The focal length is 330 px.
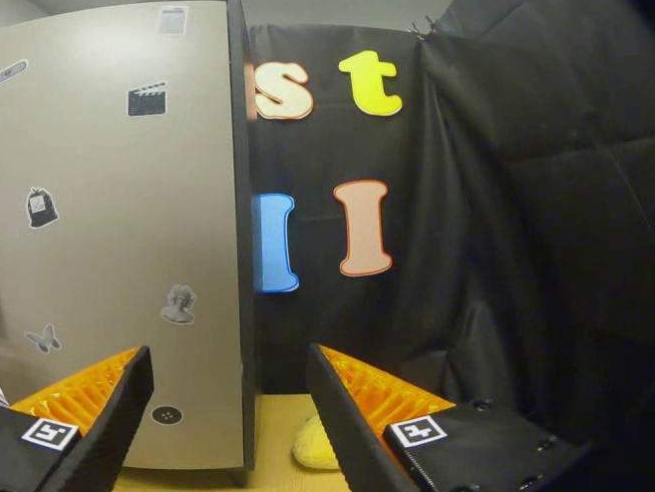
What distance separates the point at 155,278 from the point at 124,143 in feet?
0.610

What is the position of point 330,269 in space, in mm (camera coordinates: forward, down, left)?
(922, 78, -11)

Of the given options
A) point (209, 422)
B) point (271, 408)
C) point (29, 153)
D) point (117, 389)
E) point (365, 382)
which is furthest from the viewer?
point (271, 408)

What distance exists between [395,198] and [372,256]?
0.208 metres

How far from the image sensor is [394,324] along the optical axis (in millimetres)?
985

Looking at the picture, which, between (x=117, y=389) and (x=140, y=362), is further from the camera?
(x=140, y=362)

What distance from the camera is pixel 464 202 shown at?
88.8 centimetres

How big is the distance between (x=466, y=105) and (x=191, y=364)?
0.948m

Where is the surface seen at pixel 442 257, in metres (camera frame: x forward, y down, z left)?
(0.932, 0.046, -0.353)

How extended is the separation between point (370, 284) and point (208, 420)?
2.181 ft

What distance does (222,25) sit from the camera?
308 mm

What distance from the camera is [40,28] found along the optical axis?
207mm

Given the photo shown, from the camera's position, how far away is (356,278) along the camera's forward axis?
0.940 m

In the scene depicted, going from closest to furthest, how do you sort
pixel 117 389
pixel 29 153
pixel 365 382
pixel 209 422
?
pixel 117 389
pixel 365 382
pixel 29 153
pixel 209 422

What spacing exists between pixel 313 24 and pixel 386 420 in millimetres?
1246

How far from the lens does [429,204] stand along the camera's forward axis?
950 millimetres

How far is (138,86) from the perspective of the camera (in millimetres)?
285

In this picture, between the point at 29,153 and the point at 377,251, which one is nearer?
the point at 29,153

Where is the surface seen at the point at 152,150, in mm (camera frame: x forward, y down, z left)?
(304, -123, 192)

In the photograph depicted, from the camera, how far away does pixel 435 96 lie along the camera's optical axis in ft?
3.063

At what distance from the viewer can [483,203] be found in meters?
0.800

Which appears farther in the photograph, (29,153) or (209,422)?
(209,422)

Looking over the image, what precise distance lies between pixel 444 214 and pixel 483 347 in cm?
45.1
